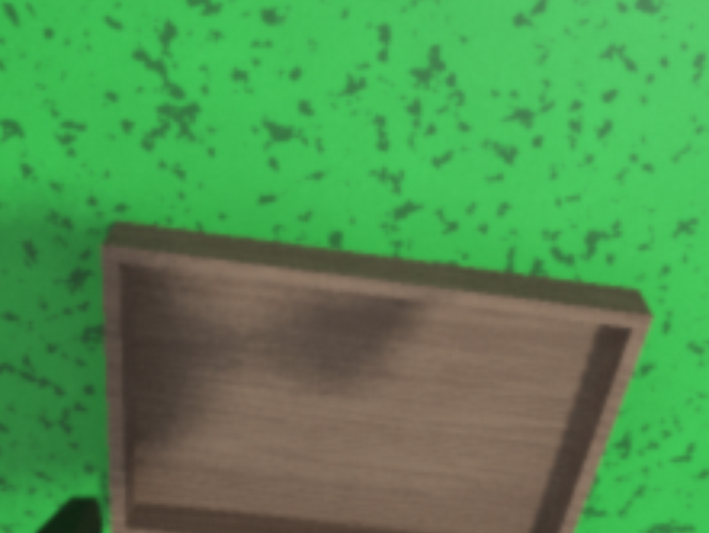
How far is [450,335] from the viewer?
0.243m

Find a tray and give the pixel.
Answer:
[357, 402]

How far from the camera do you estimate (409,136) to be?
220 millimetres

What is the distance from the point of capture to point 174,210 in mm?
231

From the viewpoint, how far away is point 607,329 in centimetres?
24.0
